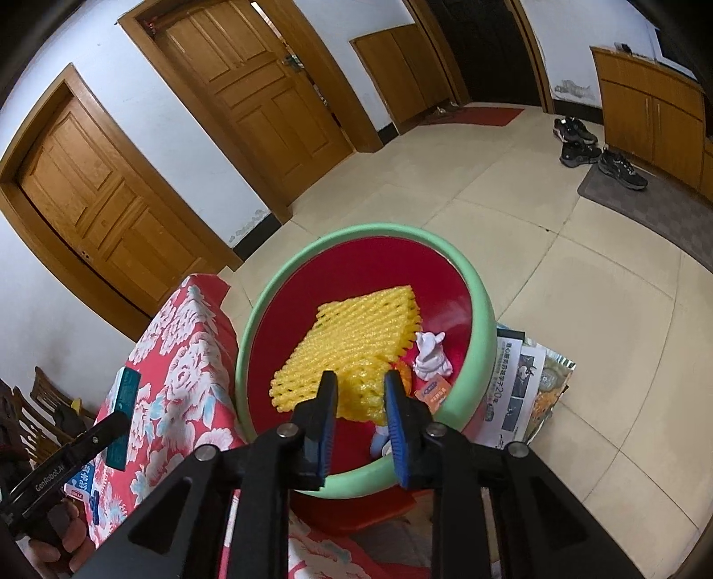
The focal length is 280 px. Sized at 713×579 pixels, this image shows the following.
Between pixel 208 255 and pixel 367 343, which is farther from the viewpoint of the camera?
pixel 208 255

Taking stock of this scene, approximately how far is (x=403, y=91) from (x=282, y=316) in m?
2.195

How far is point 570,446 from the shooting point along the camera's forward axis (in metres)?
0.413

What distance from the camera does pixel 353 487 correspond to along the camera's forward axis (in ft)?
0.432

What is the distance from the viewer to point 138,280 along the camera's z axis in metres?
1.528

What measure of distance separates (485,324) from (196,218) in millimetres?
1723

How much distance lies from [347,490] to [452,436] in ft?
0.310

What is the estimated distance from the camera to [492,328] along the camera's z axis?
6.05 inches

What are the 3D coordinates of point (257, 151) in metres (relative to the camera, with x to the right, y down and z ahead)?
(-0.697, -1.104, 1.583)

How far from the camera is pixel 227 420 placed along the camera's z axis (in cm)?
17.9

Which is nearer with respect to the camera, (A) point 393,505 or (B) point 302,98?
(A) point 393,505

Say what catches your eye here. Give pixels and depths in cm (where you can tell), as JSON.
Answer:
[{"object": "basin", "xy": [481, 321], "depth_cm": 15.4}, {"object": "yellow foam net", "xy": [357, 352]}]

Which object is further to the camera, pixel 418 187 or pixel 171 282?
pixel 171 282

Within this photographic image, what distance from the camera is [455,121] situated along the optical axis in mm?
1608

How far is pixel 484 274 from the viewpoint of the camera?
2.631 feet

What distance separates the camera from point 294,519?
0.467ft

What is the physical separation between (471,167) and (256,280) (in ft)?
4.299

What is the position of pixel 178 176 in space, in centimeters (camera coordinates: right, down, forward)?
(-104.5, -77.5, 120.1)
